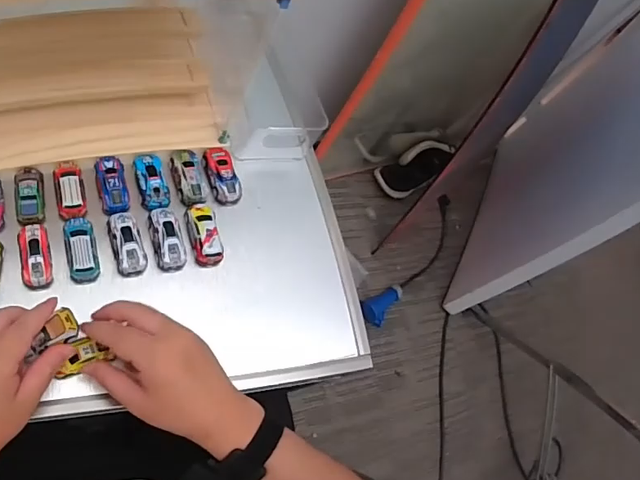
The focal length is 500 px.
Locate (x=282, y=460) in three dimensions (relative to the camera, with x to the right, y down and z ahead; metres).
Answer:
(-0.023, 0.177, 0.385)

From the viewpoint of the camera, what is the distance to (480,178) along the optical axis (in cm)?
192.1

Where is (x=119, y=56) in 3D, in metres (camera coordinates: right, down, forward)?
(-0.199, -0.209, 0.499)

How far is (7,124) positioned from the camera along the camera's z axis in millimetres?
464

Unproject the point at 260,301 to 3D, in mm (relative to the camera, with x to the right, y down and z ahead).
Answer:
(-61, 63, 513)

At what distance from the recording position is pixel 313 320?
53.1 cm

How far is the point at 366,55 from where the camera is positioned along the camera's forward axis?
45.83 inches

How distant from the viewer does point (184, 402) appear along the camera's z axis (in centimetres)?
36.2

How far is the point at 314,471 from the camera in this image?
38.6 centimetres

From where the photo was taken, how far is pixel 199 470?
0.40 metres

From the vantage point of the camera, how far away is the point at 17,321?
0.35 meters

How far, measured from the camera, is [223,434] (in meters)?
0.38
